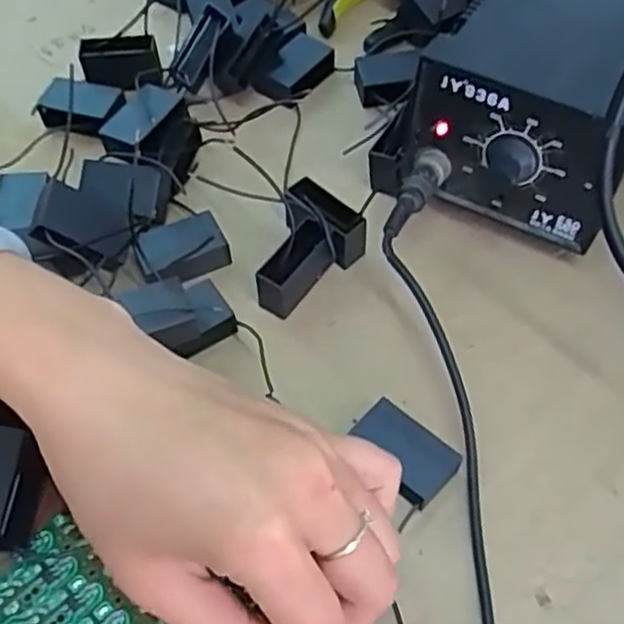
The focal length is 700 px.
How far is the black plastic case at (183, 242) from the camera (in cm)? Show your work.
Endpoints: (139, 266), (225, 237)
True size ~ 5.1 cm
Size in pixels = sqrt((225 - 139)**2 + (266 - 237)**2) = 91 px
Distance from the camera = focal length * true size / size in pixels = 700 * 5.1 / 91 = 39.2 cm
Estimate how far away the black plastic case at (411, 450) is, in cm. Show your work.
Endpoints: (363, 415), (444, 487)
True size ~ 5.1 cm
Size in pixels = sqrt((444 - 363)**2 + (487 - 415)**2) = 108 px
Distance from the camera = focal length * true size / size in pixels = 700 * 5.1 / 108 = 33.1 cm
